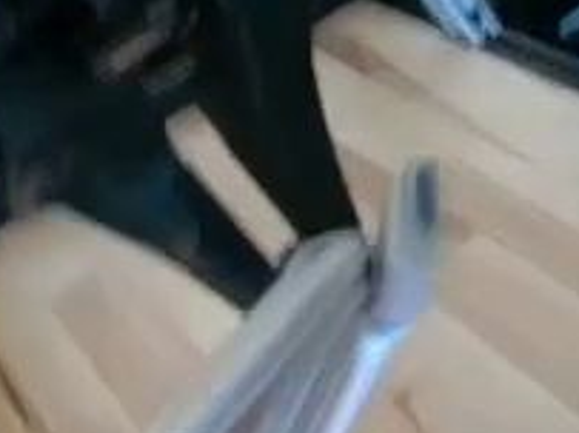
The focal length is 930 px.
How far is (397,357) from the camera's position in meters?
0.388

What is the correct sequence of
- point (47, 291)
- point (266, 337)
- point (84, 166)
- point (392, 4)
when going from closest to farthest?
1. point (266, 337)
2. point (84, 166)
3. point (47, 291)
4. point (392, 4)

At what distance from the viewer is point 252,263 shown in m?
0.203

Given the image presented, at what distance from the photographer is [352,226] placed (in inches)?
8.15

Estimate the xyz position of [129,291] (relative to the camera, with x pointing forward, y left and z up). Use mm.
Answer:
(460, 81, -38)

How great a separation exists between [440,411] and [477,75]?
8.95 inches

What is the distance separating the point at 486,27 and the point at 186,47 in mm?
368

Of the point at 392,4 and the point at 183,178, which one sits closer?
the point at 183,178

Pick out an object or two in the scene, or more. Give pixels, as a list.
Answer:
- coil (278, 428)

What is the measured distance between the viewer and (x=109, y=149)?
18.9 centimetres

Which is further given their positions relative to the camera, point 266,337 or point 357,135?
point 357,135

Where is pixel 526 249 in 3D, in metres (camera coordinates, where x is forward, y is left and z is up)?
(0.418, -0.105, -0.015)

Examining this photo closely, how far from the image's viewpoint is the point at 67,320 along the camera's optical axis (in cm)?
45.6

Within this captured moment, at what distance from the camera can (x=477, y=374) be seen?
0.372m

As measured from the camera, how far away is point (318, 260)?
164mm

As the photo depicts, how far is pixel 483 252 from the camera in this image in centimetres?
42.3

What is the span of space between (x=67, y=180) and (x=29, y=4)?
3.5 cm

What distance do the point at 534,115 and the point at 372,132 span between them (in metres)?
0.084
